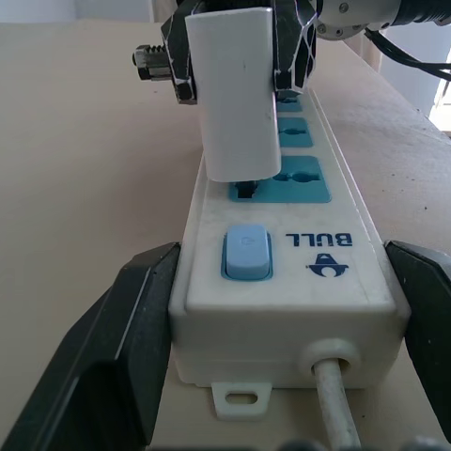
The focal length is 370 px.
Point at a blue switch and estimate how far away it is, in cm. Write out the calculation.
Location: (247, 255)
Opposite edges: (223, 252), (272, 252)
Size in the image = 272 − 223 = 49 px
Real size ≈ 1.2 cm
Distance = focal length × real size / size in the image = 370 × 1.2 / 49 = 9.1 cm
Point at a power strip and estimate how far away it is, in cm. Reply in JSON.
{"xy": [285, 273], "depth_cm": 9.2}
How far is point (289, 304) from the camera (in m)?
0.08
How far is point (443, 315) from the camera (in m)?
0.07
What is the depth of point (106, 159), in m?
0.21
